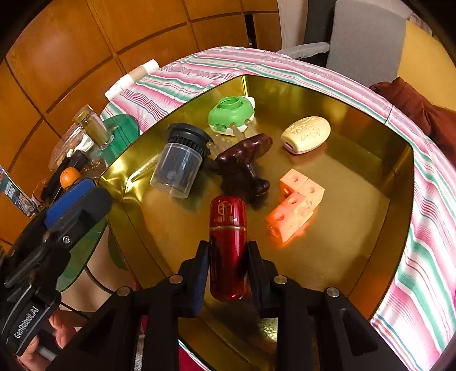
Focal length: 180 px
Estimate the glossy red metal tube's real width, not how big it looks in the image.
My estimate is 22 millimetres.
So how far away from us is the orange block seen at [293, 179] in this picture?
It's 159 millimetres away.
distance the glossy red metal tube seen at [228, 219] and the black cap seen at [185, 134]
I'd say 100 millimetres.
